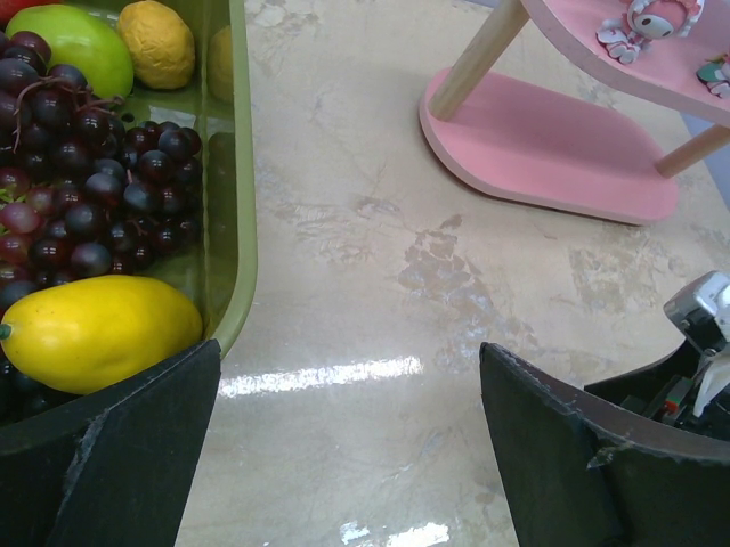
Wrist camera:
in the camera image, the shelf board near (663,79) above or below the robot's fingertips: above
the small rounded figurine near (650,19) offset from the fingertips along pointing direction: 0.26 m
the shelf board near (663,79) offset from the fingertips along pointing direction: 0.27 m
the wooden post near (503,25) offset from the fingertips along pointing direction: 0.33 m
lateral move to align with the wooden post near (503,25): right 0.12 m
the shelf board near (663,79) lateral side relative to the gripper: right
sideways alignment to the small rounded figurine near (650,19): right 0.21 m
